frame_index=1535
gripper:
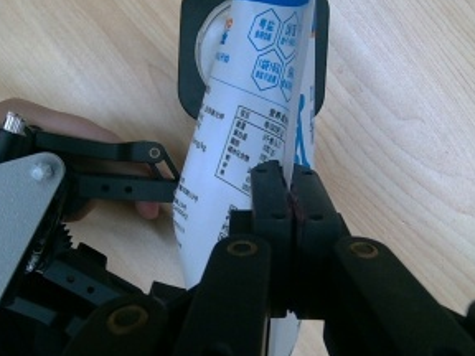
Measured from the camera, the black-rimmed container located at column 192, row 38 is 17.7 centimetres away.
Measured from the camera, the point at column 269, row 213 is 8.2 centimetres away.
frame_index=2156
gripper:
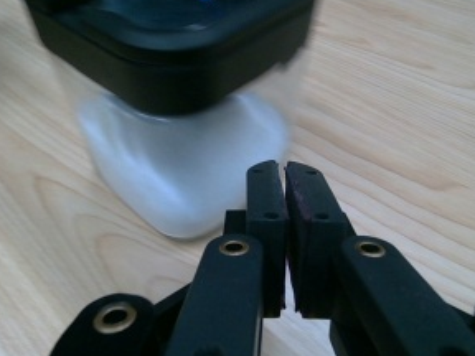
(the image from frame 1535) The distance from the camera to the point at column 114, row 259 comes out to 27.3 centimetres.
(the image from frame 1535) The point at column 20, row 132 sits 14.6 centimetres from the camera.
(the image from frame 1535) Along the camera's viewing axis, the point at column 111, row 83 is 26.5 centimetres out.
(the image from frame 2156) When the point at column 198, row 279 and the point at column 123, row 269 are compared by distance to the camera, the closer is the point at column 198, row 279.
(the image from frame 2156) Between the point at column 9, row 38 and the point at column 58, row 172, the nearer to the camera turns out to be the point at column 58, row 172.
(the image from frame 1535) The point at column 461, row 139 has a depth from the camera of 25.0 centimetres.
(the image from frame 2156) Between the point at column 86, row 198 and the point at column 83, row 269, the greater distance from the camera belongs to the point at column 86, row 198.
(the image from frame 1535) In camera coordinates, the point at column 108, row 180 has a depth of 16.2 centimetres.
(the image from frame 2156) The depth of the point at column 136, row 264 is 13.7 centimetres.
